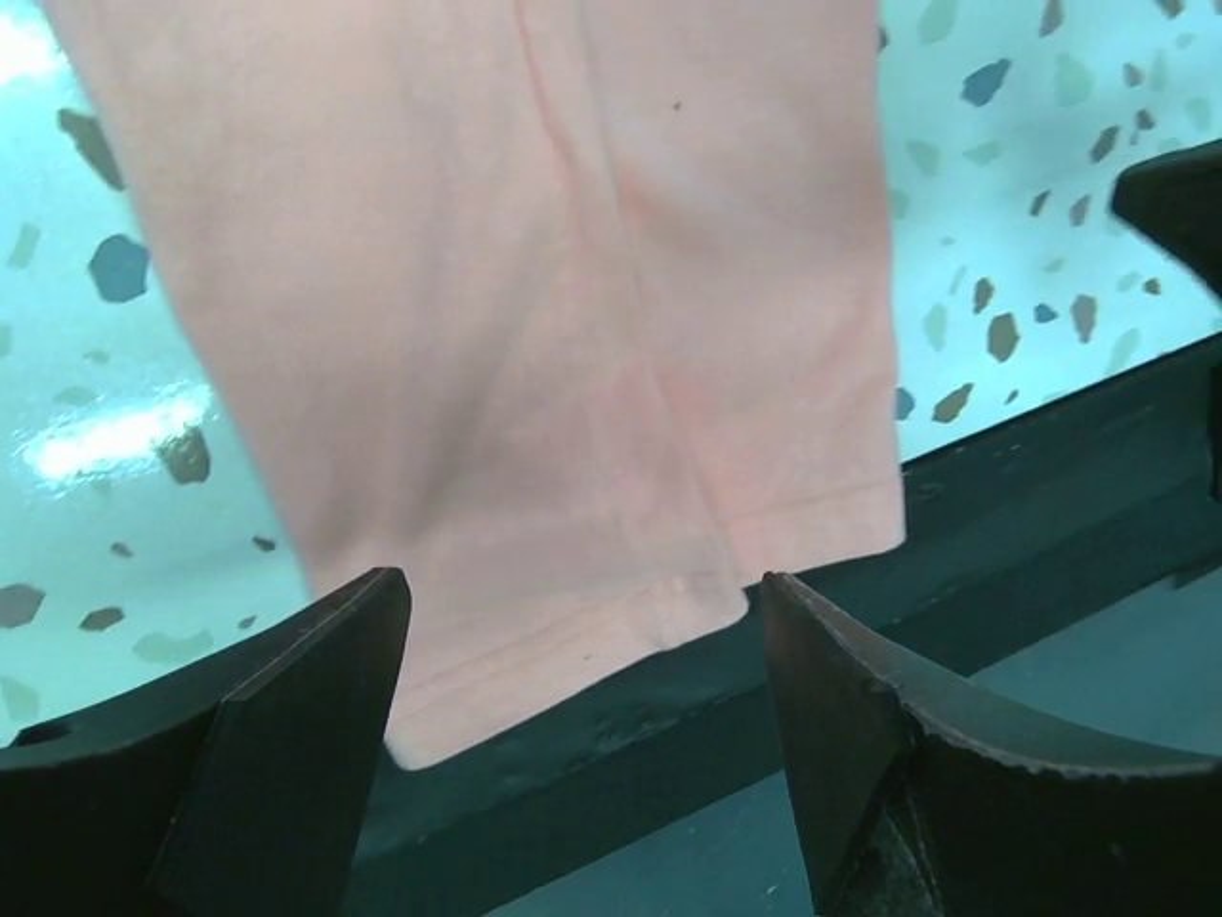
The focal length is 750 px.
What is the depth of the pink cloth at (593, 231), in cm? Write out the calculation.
Physical size ≈ 20.5 cm
Opposite edges: (220, 390), (875, 112)
Apparent size = √((875 - 220)² + (390 - 112)²) = 712 px
Depth = focal length · physical size / apparent size = 750 · 20.5 / 712 = 21.6 cm
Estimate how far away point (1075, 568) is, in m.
0.327
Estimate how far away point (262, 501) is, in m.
0.203
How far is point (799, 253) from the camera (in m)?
0.234
